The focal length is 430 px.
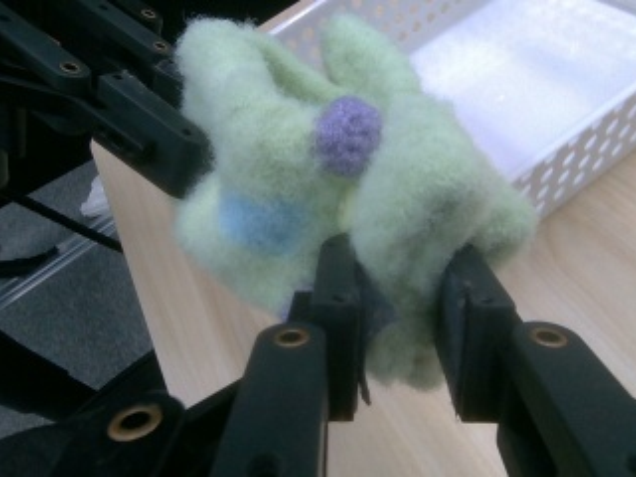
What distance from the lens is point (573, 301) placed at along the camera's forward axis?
22.0cm

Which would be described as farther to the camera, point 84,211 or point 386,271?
point 84,211

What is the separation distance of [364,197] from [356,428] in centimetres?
17.9

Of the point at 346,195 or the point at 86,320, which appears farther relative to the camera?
the point at 86,320

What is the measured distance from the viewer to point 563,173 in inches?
8.70

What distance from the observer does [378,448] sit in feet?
0.72

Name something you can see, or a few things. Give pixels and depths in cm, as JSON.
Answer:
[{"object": "plush toy", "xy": [330, 187], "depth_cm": 9.0}, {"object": "purple pompom", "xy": [348, 136], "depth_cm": 8.5}]

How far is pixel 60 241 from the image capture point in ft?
4.57

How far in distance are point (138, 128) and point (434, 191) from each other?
3.63 inches

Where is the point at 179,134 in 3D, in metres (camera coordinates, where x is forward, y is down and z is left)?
(0.122, -0.029, 0.038)

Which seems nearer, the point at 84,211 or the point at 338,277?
the point at 338,277

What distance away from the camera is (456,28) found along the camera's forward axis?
1.161 ft

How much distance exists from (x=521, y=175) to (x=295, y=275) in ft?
0.49

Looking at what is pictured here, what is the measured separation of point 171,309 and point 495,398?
27.5 centimetres

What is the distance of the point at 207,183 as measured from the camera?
0.12m

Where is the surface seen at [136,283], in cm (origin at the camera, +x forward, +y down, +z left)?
(33.7, 3.4, 13.6)

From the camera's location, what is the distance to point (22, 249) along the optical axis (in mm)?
1446

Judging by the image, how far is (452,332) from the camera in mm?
78
